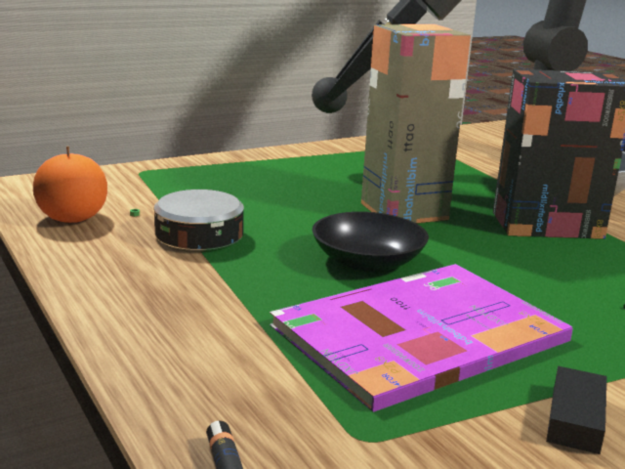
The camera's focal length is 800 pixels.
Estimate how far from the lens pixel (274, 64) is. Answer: 118.5 cm
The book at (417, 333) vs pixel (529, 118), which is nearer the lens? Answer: the book at (417, 333)
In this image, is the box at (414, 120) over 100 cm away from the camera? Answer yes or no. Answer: no
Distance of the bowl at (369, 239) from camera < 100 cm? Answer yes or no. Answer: yes
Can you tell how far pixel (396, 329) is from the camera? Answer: 59.4 cm
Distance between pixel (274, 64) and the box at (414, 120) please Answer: 45.0 cm
